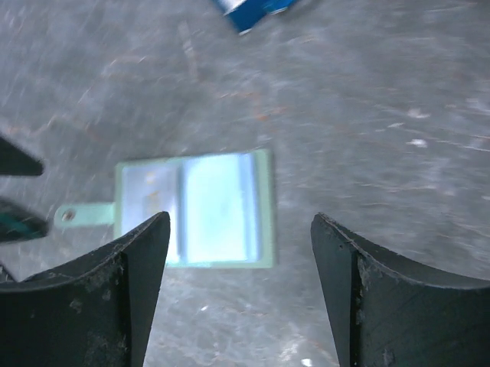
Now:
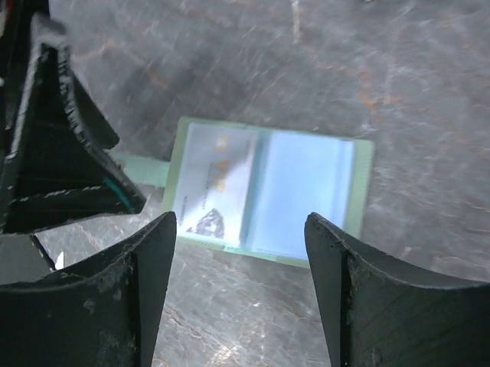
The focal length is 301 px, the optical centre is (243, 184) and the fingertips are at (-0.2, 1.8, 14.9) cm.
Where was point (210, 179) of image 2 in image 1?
[146, 209]
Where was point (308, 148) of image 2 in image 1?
[216, 167]
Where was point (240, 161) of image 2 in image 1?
[165, 190]
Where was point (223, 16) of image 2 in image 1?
[136, 74]
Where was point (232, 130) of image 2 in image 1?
[156, 165]
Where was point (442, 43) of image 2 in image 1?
[309, 54]
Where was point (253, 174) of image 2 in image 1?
[178, 199]
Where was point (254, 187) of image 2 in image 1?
[181, 209]
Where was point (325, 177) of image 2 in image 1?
[233, 189]
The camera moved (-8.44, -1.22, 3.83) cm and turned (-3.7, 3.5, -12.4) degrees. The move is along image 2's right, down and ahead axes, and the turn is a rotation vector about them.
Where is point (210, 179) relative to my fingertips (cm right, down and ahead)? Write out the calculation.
Same point in image 1: (146, 209)
Lens distortion: small
Corrected for the turn = (146, 209) rotated by (3.7, -3.5, 12.4) degrees = (124, 166)
Shift in x = 124 − 210 = -86 px
Pixels from centre = 124 − 243 = -119 px
Depth = (focal length × move right − pixels from centre × move ahead) ÷ shift = (301 × (-8.44) − (-119) × 3.83) ÷ (-86) = (-2540.44 − (-455.77)) ÷ (-86) = -2084.67 ÷ (-86) = 24.2 cm
Right of the camera = (x − centre x) × depth ÷ focal length = (210 − 243) × 24.2 ÷ 301 = -2.7 cm
Down from the camera = (y − centre y) × depth ÷ focal length = (179 − 184) × 24.2 ÷ 301 = -0.4 cm
From the fingertips = (right, down, depth) − fingertips = (-2.7, -0.4, 24.2) − (-0.2, 1.8, 14.9) = (-2.5, -2.2, 9.3) cm
Would closing now pinch that exact spot? no
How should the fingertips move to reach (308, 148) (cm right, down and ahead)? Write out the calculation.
Same point in image 1: (216, 167)
Lens distortion: small
Corrected for the turn = (216, 167) rotated by (3.7, -3.5, 12.4) degrees = (204, 140)
Shift in x = 204 − 308 = -104 px
Pixels from centre = 204 − 243 = -39 px
Depth = (focal length × move right − pixels from centre × move ahead) ÷ shift = (301 × (-8.44) − (-39) × 3.83) ÷ (-104) = (-2540.44 − (-149.37)) ÷ (-104) = -2391.07 ÷ (-104) = 23.0 cm
Right of the camera = (x − centre x) × depth ÷ focal length = (308 − 243) × 23.0 ÷ 301 = 5.0 cm
Down from the camera = (y − centre y) × depth ÷ focal length = (148 − 184) × 23.0 ÷ 301 = -2.8 cm
From the fingertips = (right, down, depth) − fingertips = (5.0, -2.8, 23.0) − (-0.2, 1.8, 14.9) = (5.2, -4.6, 8.1) cm
Would closing now pinch that exact spot? no
